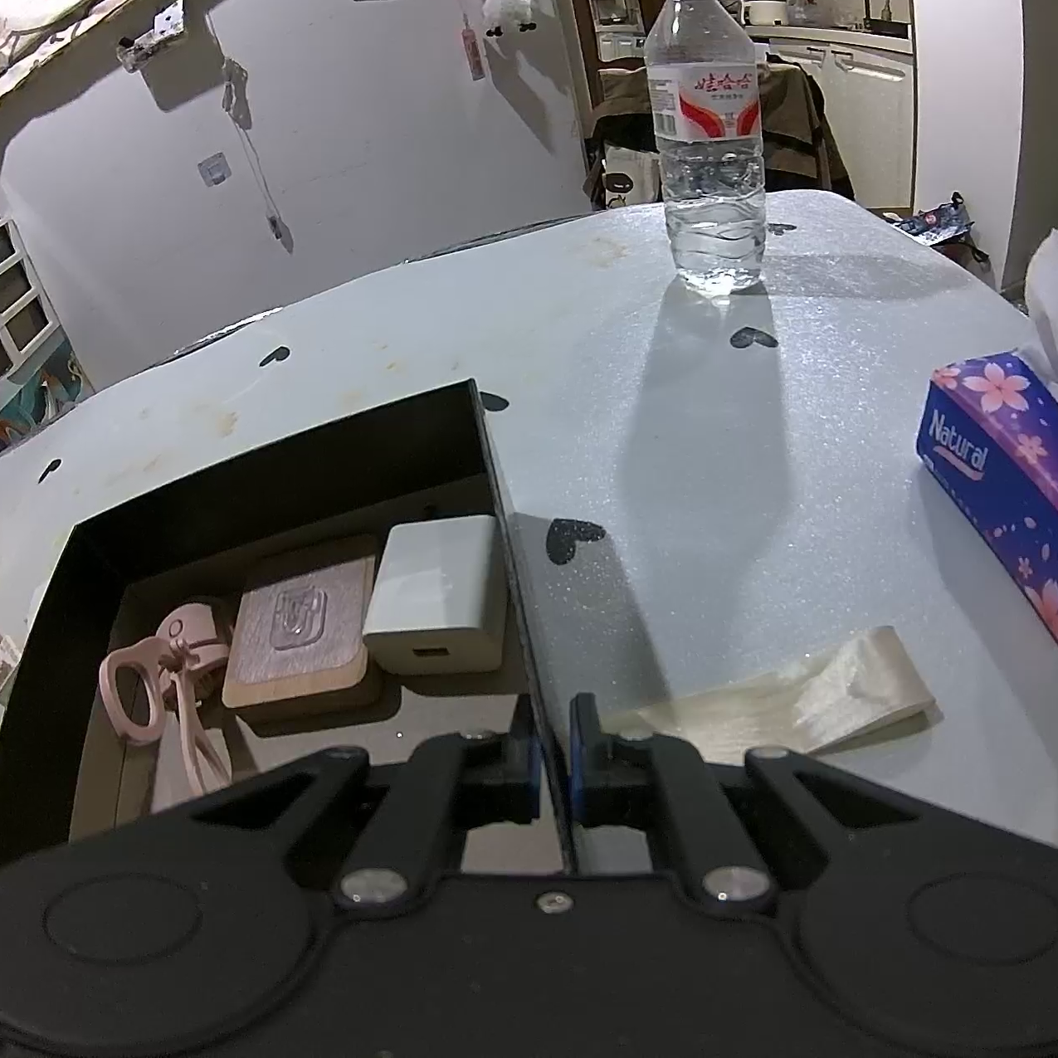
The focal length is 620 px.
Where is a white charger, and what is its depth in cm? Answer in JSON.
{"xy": [435, 592], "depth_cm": 20.1}
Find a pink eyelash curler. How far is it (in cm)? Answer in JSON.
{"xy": [157, 685], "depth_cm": 16.9}
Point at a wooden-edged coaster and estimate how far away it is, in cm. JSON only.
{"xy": [297, 627], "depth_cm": 21.7}
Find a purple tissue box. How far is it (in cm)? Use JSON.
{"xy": [1045, 503], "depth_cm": 15.8}
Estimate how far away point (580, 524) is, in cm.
25.0
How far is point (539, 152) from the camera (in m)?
0.937
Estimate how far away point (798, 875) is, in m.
0.064
